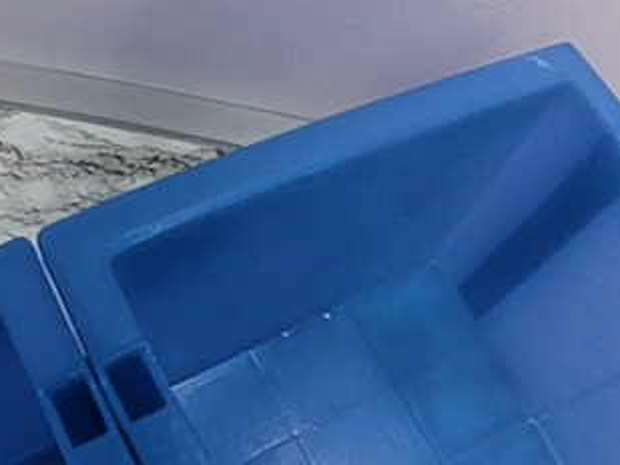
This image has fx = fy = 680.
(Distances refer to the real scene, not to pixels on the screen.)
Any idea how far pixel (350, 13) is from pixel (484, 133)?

9.4 cm.

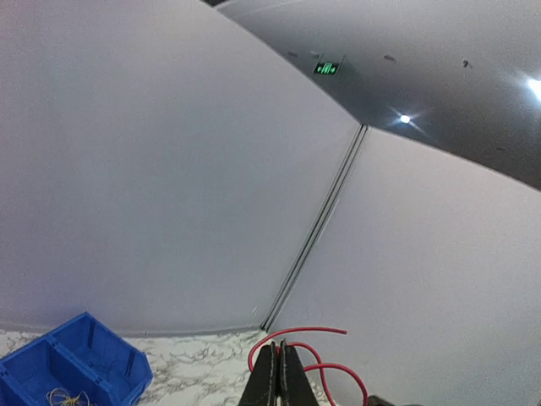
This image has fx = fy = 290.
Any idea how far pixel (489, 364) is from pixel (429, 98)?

247.6 cm.

